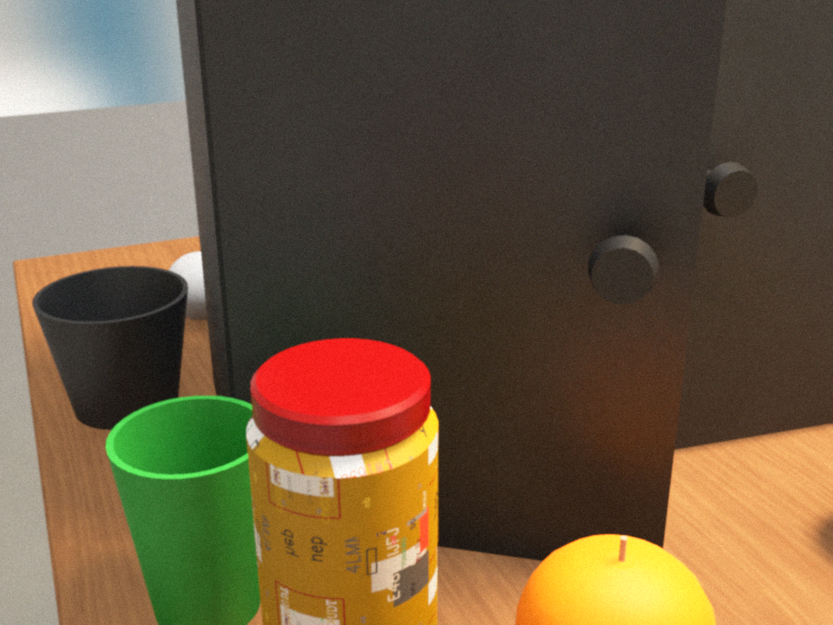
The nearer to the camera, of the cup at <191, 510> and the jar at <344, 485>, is the jar.
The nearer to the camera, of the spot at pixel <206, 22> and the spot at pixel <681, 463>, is the spot at pixel <206, 22>.
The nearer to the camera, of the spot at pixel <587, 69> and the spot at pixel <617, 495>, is the spot at pixel <587, 69>.
